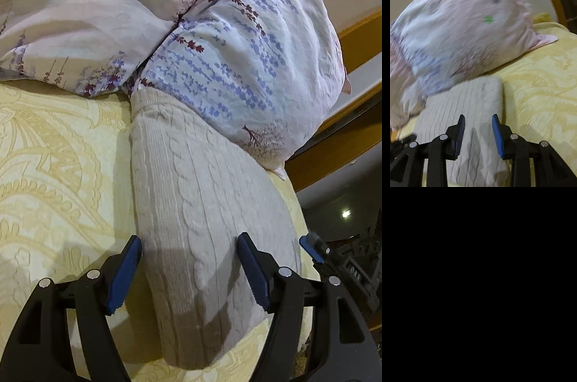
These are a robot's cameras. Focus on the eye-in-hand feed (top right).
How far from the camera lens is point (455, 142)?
0.076m

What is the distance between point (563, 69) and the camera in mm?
167

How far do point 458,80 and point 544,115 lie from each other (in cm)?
23.3

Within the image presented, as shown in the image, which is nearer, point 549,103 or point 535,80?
point 549,103

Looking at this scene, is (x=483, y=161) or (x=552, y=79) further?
(x=552, y=79)

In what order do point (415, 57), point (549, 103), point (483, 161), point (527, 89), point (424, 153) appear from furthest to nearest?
point (415, 57) > point (527, 89) > point (549, 103) > point (483, 161) > point (424, 153)

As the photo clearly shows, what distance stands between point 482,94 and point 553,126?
0.140 metres

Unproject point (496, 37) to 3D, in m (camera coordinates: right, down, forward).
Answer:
(0.032, -0.128, 0.213)

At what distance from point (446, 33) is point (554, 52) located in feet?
0.900

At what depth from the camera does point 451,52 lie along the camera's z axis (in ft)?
0.761

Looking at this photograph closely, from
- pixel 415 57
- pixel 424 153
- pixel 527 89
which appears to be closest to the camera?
pixel 424 153

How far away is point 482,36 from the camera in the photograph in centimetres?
20.9

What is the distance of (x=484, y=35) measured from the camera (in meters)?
0.208

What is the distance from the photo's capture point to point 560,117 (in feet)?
0.411

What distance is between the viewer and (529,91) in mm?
187

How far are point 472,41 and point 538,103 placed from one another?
0.191 m

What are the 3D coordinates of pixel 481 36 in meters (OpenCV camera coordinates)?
(-0.003, -0.129, 0.209)

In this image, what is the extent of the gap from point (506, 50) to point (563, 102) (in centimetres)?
17.3

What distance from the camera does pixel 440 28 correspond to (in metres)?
0.200

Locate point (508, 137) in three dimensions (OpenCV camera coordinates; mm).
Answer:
(22, 38, 82)

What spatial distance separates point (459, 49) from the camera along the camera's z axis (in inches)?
8.93

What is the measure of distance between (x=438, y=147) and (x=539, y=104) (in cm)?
16.4

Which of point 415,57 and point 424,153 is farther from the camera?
point 415,57
